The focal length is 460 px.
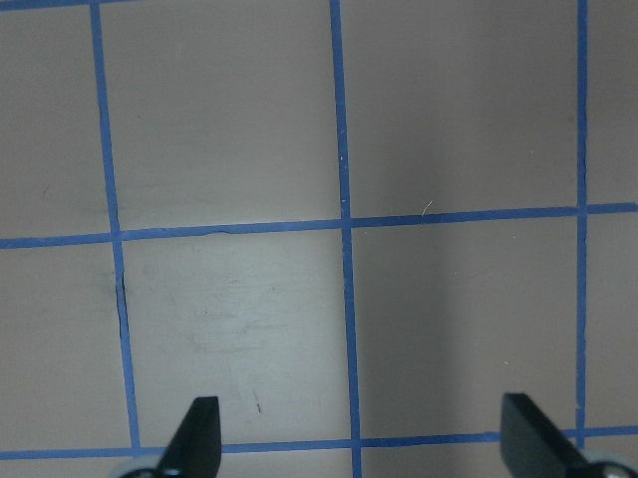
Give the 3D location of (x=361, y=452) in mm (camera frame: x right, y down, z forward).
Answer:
(41, 233, 500)

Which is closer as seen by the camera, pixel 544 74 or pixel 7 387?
pixel 544 74

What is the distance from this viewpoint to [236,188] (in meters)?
0.476

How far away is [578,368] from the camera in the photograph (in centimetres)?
48.6

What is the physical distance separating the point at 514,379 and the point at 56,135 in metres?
0.543

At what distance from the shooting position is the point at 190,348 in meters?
0.494

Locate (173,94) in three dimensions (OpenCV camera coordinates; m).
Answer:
(-0.152, -0.147, 0.469)

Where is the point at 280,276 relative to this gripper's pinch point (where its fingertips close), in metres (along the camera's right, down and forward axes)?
(-0.057, -0.018, 0.324)

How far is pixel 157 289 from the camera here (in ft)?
1.602

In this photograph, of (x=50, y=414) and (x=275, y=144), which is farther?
(x=50, y=414)

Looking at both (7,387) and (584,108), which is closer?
(584,108)

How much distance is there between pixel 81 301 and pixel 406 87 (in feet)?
1.334

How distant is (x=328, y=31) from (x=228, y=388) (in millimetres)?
386

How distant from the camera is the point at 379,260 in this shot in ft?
1.575

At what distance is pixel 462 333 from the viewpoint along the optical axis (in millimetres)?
485

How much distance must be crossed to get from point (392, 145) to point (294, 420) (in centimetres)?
31.0

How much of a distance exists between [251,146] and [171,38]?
0.134m

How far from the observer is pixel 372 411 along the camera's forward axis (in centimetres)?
49.6

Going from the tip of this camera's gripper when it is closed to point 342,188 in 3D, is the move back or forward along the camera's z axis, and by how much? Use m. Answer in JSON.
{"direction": "forward", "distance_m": 0.314}

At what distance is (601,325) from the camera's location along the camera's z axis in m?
0.481

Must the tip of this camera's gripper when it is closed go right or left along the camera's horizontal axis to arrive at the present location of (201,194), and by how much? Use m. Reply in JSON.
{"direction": "left", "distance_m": 0.138}

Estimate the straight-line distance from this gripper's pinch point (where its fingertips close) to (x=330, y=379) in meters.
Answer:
0.346

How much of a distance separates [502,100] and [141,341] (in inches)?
17.78

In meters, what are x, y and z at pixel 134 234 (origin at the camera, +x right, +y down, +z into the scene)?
(-0.198, -0.004, 0.483)

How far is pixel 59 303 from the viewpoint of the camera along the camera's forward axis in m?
0.492
